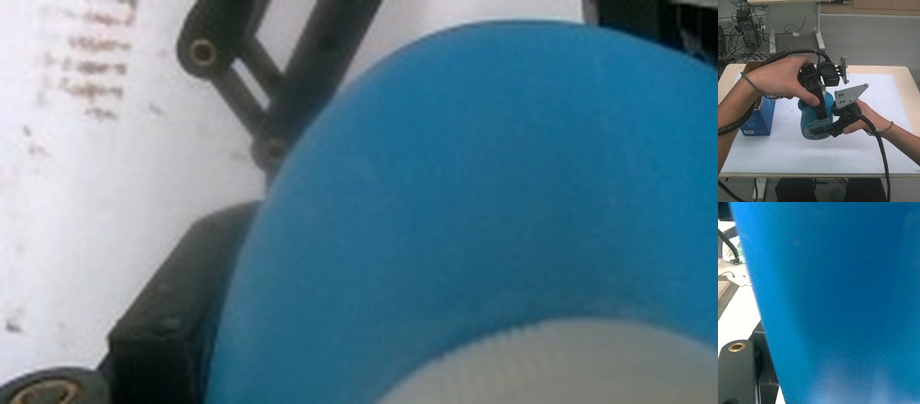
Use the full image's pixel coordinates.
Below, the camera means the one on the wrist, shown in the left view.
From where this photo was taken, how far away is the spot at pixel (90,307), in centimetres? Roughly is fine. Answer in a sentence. Seen from the camera, the spot at pixel (90,307) lies at a depth of 38cm.
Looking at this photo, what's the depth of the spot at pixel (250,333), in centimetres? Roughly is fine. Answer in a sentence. From the lens, the spot at pixel (250,333) is about 9cm away.
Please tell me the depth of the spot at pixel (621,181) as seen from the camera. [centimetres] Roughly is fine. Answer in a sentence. The camera is separated from the spot at pixel (621,181) by 8cm.
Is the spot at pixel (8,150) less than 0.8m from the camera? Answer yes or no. yes
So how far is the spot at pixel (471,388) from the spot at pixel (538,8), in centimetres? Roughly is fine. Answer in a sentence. The straight-line distance between the spot at pixel (471,388) and the spot at pixel (538,8) is 31cm.
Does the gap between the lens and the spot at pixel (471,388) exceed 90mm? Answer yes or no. no
